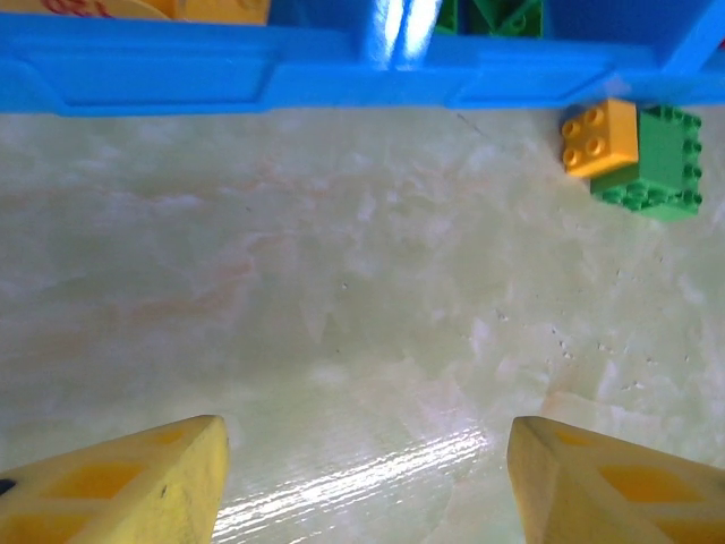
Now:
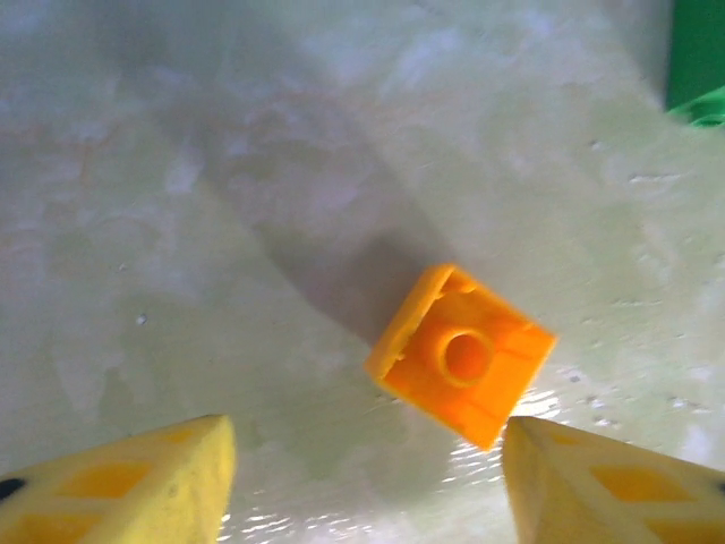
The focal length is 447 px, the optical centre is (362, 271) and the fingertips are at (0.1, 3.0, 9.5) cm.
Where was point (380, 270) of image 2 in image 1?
[461, 266]
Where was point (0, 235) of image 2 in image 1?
[276, 236]
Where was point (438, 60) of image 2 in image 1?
[487, 160]
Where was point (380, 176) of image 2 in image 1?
[460, 217]
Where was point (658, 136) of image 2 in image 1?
[588, 206]
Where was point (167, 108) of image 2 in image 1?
[358, 175]
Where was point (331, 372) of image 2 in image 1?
[438, 320]
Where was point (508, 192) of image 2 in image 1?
[520, 230]
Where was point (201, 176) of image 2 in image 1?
[374, 211]
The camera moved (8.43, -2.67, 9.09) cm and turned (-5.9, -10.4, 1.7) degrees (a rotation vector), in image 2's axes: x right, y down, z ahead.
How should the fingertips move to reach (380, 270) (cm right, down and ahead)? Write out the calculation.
Match in image 1: (461, 266)
Lens distortion: small
Corrected for the turn = (461, 266) rotated by (5.9, 10.4, -1.7) degrees = (551, 214)
Parallax in x = 551 − 380 = 171 px
Pixels from centre = 551 − 362 = 189 px
Depth = (focal length × move right − pixels from centre × move ahead) / parallax = (447 × 8.43 − 189 × 9.09) / 171 = (3768.21 − 1718.01) / 171 = 2050.2 / 171 = 12.0 cm
Right of the camera = (x − centre x) × depth / focal length = (380 − 362) × 12.0 / 447 = 0.5 cm
Down from the camera = (y − centre y) × depth / focal length = (270 − 271) × 12.0 / 447 = 0.0 cm
Offset = (right, down, depth) − fingertips = (0.5, 0.0, 12.0) − (0.1, 3.0, 9.5) = (0.4, -3.0, 2.5) cm
Between the fingers? no
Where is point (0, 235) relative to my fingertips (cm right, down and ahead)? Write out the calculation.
Match in image 1: (276, 236)
Lens distortion: small
Corrected for the turn = (276, 236) rotated by (5.9, 10.4, -1.7) degrees = (356, 191)
Parallax in x = 356 − 0 = 356 px
Pixels from centre = 356 − 362 = -6 px
Depth = (focal length × move right − pixels from centre × move ahead) / parallax = (447 × 8.43 − (-6) × 9.09) / 356 = (3768.21 − (-54.54)) / 356 = 3822.75 / 356 = 10.7 cm
Right of the camera = (x − centre x) × depth / focal length = (0 − 362) × 10.7 / 447 = -8.7 cm
Down from the camera = (y − centre y) × depth / focal length = (235 − 271) × 10.7 / 447 = -0.9 cm
Offset = (right, down, depth) − fingertips = (-8.7, -0.9, 10.7) − (0.1, 3.0, 9.5) = (-8.8, -3.9, 1.2) cm
Between the fingers? no
